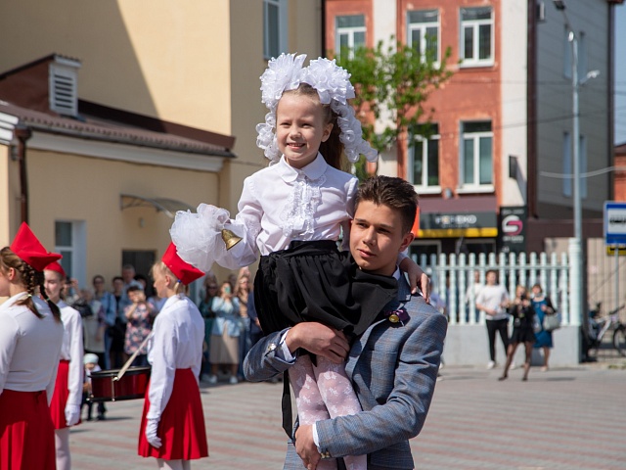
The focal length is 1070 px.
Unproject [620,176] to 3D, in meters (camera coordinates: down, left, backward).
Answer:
(-2.72, -14.38, -49.97)

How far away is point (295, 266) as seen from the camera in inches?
144

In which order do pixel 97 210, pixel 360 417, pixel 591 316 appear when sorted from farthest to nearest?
pixel 591 316 → pixel 97 210 → pixel 360 417

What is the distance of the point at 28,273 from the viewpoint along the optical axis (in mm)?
6355

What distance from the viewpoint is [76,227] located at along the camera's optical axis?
59.6 feet

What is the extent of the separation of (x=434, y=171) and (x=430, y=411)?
19.6 meters

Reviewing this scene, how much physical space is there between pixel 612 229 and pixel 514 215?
10.7m

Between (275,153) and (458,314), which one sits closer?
(275,153)

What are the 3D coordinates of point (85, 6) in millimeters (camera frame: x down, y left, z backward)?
(-4939, 4917, -23109)

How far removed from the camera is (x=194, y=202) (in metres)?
21.0

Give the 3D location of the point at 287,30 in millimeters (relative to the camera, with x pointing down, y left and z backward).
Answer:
(-4639, 590, -24312)

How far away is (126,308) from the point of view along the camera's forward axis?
663 inches

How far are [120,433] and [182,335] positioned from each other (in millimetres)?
5335

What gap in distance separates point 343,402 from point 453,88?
100.0ft

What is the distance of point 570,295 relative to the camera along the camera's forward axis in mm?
22812

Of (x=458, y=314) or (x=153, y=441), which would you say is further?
(x=458, y=314)

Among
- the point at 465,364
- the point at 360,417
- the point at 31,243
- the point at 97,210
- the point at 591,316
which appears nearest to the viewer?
the point at 360,417

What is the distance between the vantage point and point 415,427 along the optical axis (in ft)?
11.3

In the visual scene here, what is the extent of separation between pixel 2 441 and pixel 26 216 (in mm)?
10815

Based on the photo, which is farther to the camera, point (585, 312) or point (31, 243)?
point (585, 312)

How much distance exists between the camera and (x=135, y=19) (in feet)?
76.8

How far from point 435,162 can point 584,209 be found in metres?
7.04

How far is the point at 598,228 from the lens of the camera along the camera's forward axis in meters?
31.5
